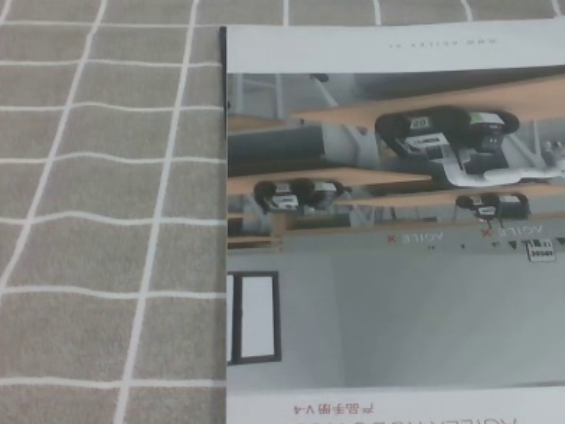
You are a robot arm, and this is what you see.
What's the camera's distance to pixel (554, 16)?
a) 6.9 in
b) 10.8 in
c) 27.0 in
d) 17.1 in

d

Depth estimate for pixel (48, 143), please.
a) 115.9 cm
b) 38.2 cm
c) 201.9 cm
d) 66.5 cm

b

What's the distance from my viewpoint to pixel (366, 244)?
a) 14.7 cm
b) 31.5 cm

b

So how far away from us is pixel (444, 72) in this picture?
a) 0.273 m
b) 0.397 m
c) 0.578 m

b

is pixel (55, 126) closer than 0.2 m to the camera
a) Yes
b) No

b

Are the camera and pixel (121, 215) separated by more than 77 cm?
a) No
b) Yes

a

